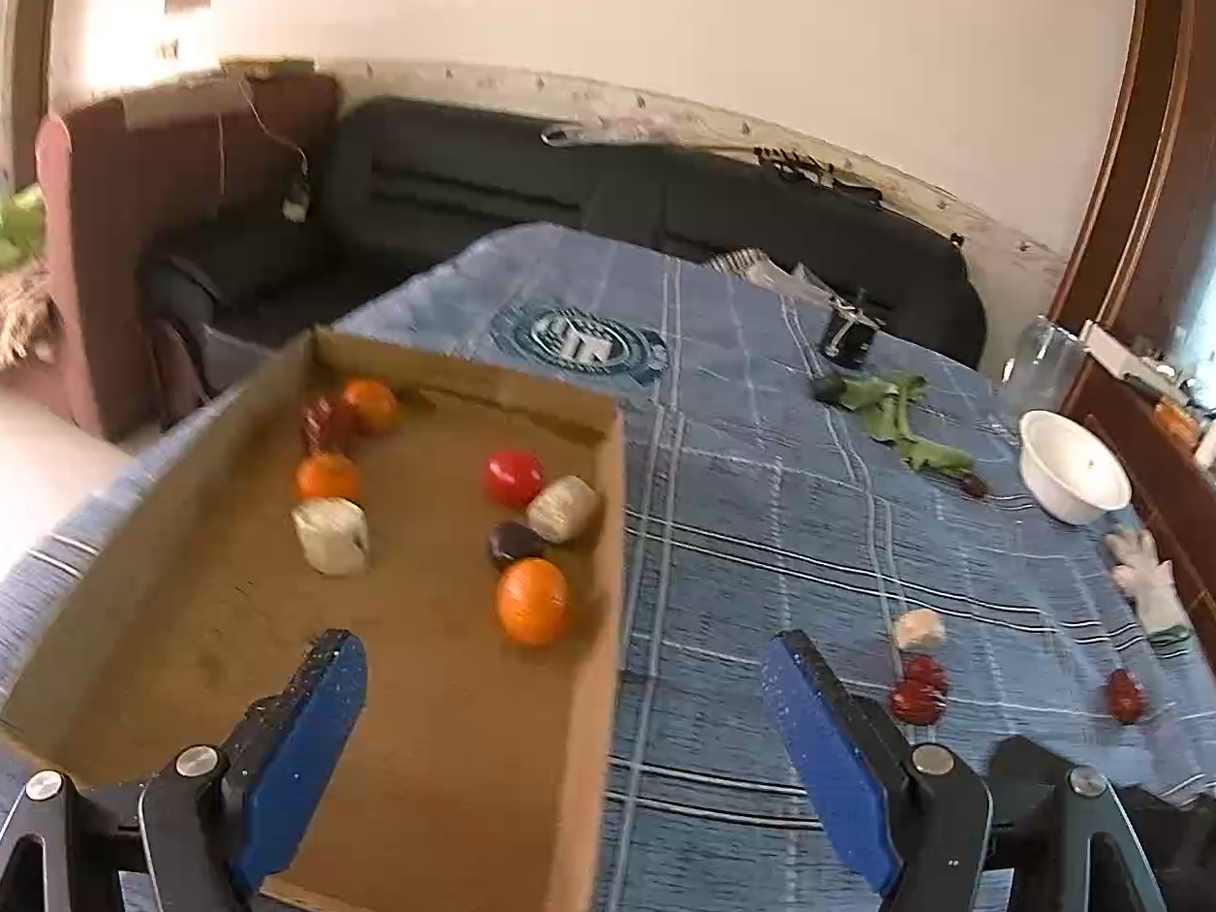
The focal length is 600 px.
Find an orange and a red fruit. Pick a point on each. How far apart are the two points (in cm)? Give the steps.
Orange: pixel (532, 589), depth: about 23.8 cm
Red fruit: pixel (516, 475), depth: about 30.7 cm
Offset across the image: about 4.7 cm
Depth offset = 30.7 - 23.8 = 6.9 cm
Total distance = sqrt(offset across the image^2 + depth offset^2) = sqrt(4.7^2 + 6.9^2) = 8.3 cm
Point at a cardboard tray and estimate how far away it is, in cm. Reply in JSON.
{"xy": [457, 821], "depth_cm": 18.1}
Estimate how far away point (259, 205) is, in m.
1.372
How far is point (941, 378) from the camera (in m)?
0.641
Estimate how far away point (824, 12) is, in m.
1.131
